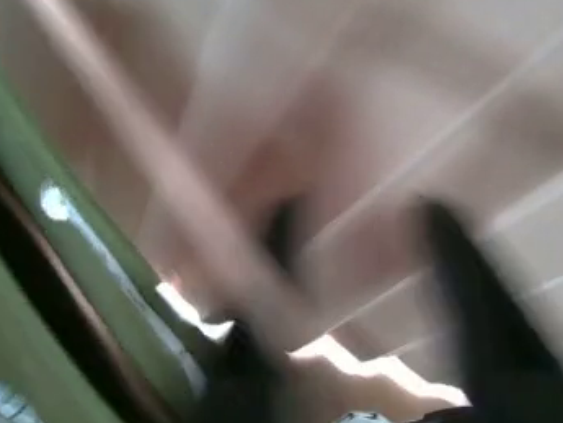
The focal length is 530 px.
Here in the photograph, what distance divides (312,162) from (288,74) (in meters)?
0.14

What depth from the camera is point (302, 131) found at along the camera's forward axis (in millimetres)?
557

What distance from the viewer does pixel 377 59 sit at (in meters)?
0.46

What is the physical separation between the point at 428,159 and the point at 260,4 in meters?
0.26

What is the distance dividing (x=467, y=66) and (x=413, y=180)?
18.1cm

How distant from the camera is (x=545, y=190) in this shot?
0.60 metres

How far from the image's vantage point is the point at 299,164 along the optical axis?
23.95 inches

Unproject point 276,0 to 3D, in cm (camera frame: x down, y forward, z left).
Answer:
(-16.5, 42.0, 0.3)

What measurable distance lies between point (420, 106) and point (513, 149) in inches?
5.00

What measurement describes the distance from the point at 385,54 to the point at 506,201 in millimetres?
285

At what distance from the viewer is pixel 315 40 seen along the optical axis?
450mm

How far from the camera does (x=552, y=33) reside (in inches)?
16.41

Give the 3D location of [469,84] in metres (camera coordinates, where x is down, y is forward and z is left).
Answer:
(-0.117, 0.475, -0.174)

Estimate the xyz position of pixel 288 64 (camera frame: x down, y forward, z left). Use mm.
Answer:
(-132, 479, -7)

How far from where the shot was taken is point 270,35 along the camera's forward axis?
0.45 metres

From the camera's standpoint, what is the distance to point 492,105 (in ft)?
1.62

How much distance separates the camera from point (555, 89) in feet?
1.54
